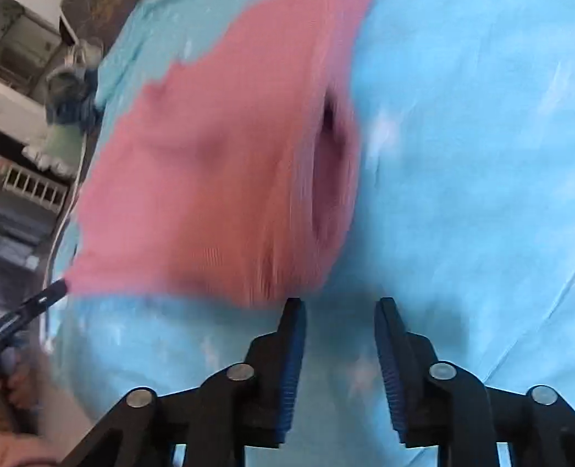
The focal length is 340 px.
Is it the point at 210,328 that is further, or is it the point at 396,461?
the point at 210,328

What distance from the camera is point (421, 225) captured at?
137 mm

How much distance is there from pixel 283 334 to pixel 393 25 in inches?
7.92

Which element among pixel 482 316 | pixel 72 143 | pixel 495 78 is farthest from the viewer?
pixel 72 143

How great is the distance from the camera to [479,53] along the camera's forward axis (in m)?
0.145

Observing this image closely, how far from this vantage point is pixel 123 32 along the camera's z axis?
3.606 feet

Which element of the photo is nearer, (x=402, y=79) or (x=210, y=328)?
(x=402, y=79)

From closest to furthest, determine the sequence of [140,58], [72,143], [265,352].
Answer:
[265,352] < [140,58] < [72,143]

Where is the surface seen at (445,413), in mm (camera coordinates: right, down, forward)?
(33, 41, 62)

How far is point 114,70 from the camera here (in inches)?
42.94

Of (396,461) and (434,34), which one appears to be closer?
(396,461)

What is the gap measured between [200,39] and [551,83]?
457 millimetres

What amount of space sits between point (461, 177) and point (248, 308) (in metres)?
0.126

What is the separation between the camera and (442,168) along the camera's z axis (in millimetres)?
139

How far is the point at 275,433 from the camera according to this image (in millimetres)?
65

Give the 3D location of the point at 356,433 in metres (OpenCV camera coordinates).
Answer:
(0.027, 0.088, 0.128)

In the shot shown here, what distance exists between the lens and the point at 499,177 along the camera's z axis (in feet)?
0.399

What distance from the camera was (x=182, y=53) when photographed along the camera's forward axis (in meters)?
0.463

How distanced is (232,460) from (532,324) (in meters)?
0.110

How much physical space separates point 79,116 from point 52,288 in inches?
49.52

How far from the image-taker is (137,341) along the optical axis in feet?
0.861

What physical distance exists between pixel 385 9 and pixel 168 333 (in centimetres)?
28.2

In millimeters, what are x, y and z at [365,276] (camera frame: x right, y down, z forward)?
(35, 20, 150)
